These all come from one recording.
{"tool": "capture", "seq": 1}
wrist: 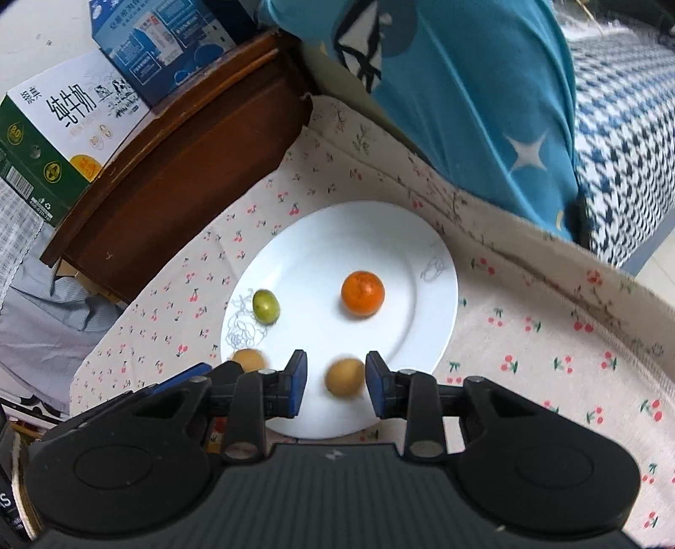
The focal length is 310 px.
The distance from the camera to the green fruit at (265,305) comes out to 25 cm.
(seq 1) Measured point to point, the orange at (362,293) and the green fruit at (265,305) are 9 cm apart.
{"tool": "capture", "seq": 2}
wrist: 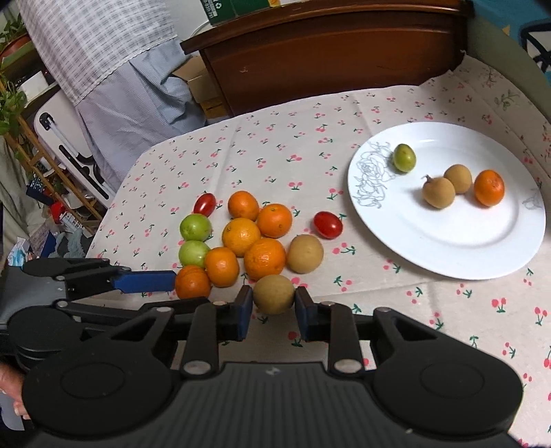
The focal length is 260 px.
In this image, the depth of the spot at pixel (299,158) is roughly 29 cm.
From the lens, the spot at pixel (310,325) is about 10 cm away.
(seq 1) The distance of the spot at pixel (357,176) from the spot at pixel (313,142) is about 9 cm.
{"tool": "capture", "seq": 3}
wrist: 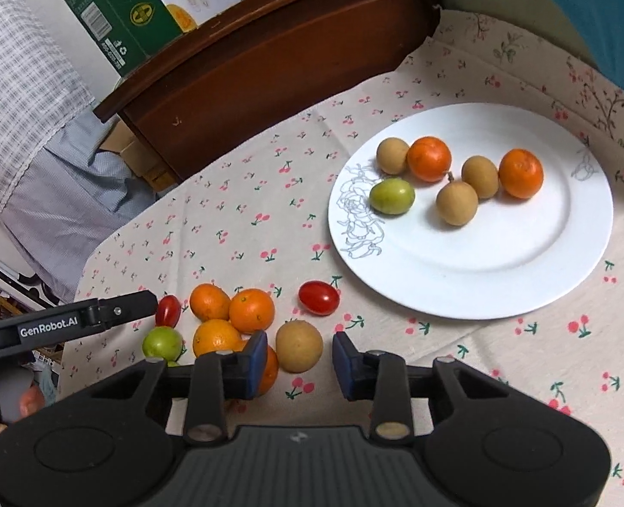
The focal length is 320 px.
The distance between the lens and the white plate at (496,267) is 16 cm.
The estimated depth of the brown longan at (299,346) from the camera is 16 cm.
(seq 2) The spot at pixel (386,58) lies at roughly 31 cm from the camera.
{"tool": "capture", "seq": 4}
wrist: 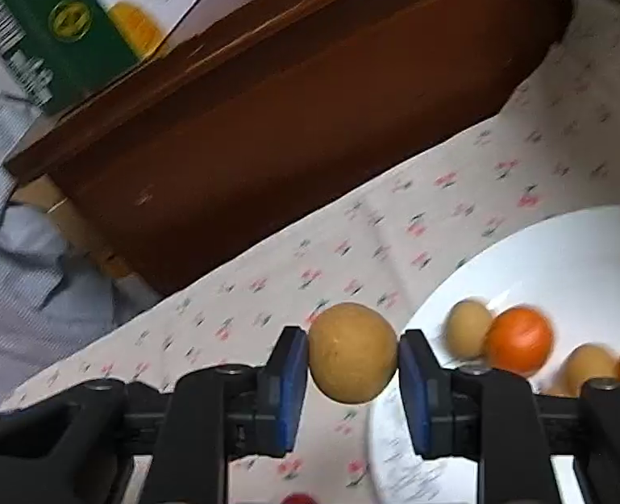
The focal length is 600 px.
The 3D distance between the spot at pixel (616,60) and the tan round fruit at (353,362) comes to 27 cm.
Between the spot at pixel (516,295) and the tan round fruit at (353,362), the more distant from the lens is the spot at pixel (516,295).
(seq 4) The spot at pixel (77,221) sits 68 cm from the camera.
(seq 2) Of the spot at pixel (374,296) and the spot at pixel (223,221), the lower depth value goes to the spot at pixel (374,296).
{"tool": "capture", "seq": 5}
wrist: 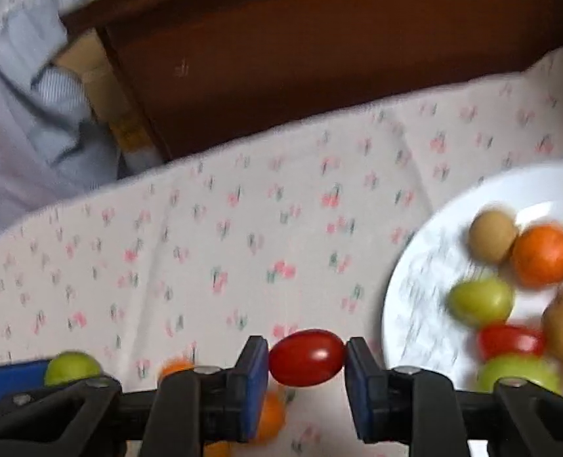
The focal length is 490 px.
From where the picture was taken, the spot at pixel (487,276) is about 21 cm away.
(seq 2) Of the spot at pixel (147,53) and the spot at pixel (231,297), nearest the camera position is the spot at pixel (231,297).
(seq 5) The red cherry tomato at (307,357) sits 14 cm from the camera.
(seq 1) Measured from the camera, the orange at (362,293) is 21 cm away.
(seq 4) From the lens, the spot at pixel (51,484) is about 6 cm away.
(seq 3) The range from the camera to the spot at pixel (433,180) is 21 cm.
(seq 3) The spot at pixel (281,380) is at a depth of 18 cm.
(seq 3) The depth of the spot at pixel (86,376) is 26 cm.
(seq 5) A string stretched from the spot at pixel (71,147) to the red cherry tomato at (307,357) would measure 61 cm.
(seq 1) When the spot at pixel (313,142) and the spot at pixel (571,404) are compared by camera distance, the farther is the spot at pixel (313,142).
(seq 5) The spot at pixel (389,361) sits 21 cm from the camera.
